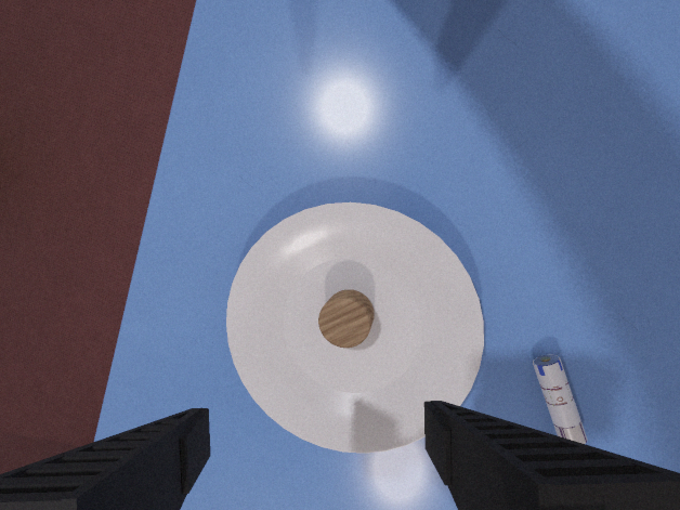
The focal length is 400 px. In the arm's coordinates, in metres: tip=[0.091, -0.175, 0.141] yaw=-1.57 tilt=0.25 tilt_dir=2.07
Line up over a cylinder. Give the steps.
Cylinder: at (347, 318)
Going straight down, the gripper lands at: (364, 317)
Offset right in the image ~ -0.013 m
Offset up in the image ~ -0.001 m
Image right, in the arm's axes = (cos(yaw), sin(yaw)) = (cos(-1.57), sin(-1.57)) = (0.001, -1.000)
Image up, in the arm's axes = (-sin(yaw), cos(yaw)) = (1.000, 0.001)
Move = offset right * image right + offset up * image up = -0.013 * (0.001, -1.000) + (-0.001) * (1.000, 0.001) = (-0.001, 0.013) m
Target = tip + move = (0.091, -0.175) + (-0.001, 0.013) = (0.090, -0.162) m
Length of the move = sqrt((-0.001)**2 + 0.013**2) = 0.013 m
Lined up to begin with (within 0.02 m)? 0.013 < 0.02, so yes
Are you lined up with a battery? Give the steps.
Battery: at (559, 397)
Going straight down, the gripper lands at: (364, 317)
Offset right in the image ~ 0.137 m
Offset up in the image ~ -0.058 m
Image right, in the arm's axes = (cos(yaw), sin(yaw)) = (cos(-1.57), sin(-1.57)) = (0.001, -1.000)
Image up, in the arm's axes = (-sin(yaw), cos(yaw)) = (1.000, 0.001)
Move = offset right * image right + offset up * image up = 0.137 * (0.001, -1.000) + (-0.058) * (1.000, 0.001) = (-0.058, -0.137) m
Target = tip + move = (0.091, -0.175) + (-0.058, -0.137) = (0.033, -0.312) m
Length of the move = sqrt((-0.058)**2 + (-0.137)**2) = 0.149 m
Lined up (within 0.02 m)? 0.149 >= 0.02, so no
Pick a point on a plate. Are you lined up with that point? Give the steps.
Plate: at (401, 343)
Going straight down, the gripper lands at: (364, 317)
Offset right in the image ~ 0.026 m
Offset up in the image ~ -0.028 m
Image right, in the arm's axes = (cos(yaw), sin(yaw)) = (cos(-1.57), sin(-1.57)) = (0.001, -1.000)
Image up, in the arm's axes = (-sin(yaw), cos(yaw)) = (1.000, 0.001)
Move = offset right * image right + offset up * image up = 0.026 * (0.001, -1.000) + (-0.028) * (1.000, 0.001) = (-0.028, -0.026) m
Target = tip + move = (0.091, -0.175) + (-0.028, -0.026) = (0.063, -0.201) m
Length of the move = sqrt((-0.028)**2 + (-0.026)**2) = 0.038 m
Lined up (within 0.02 m)? 0.038 >= 0.02, so no
